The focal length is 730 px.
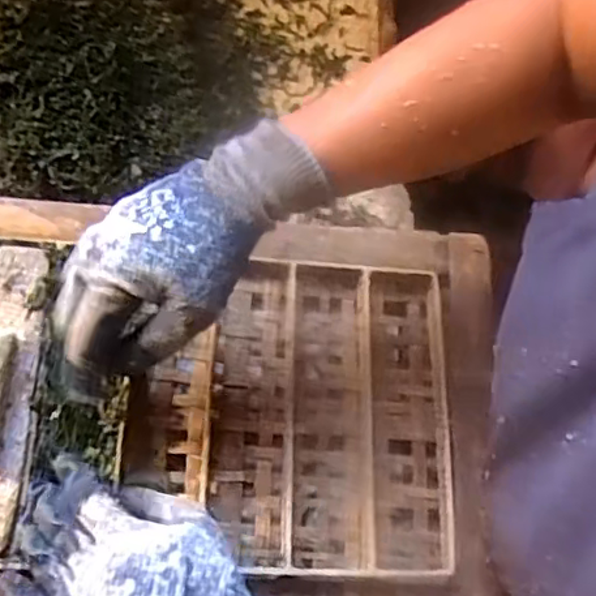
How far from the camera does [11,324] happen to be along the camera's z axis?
1.655 feet

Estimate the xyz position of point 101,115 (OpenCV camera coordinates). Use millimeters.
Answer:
(-195, -180, 706)

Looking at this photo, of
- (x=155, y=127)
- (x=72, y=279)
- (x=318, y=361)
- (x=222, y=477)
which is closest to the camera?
(x=72, y=279)

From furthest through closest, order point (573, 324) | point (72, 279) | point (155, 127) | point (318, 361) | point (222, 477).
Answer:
point (155, 127) > point (318, 361) > point (222, 477) > point (72, 279) > point (573, 324)

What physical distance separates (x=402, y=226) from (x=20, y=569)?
0.45 metres

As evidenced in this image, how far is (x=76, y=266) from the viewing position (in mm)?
432

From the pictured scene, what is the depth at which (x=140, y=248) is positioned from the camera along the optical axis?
408 mm

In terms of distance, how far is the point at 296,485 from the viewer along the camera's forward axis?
1.787 feet

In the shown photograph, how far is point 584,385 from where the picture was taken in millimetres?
286

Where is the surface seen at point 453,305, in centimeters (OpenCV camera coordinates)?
(12.9, 0.6, 61.2)

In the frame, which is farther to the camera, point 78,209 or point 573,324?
point 78,209

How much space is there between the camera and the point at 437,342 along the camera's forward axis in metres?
0.60

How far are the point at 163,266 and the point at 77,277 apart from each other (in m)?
0.06

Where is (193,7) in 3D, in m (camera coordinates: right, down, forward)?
(-0.110, -0.307, 0.754)

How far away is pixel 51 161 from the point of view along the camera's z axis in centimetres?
67.8

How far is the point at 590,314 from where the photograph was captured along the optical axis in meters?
0.29

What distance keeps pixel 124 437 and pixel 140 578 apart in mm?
125

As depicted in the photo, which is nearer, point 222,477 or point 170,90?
point 222,477

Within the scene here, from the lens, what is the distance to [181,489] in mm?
531

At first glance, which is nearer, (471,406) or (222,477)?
(222,477)

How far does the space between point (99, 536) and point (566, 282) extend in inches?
11.47

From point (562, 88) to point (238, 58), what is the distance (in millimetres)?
406

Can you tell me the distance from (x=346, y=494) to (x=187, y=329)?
21.6 centimetres
